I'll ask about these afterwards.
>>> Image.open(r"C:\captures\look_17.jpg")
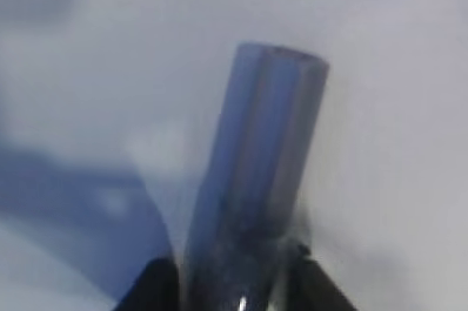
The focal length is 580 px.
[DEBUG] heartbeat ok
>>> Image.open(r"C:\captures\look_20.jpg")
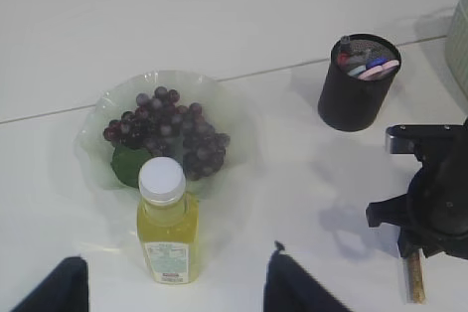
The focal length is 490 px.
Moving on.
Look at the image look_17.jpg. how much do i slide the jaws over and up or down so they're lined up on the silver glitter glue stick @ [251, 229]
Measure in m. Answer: Right 0.003 m / up 0.023 m
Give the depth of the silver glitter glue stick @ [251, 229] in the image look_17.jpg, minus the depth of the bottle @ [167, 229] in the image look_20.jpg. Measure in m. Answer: -0.357 m
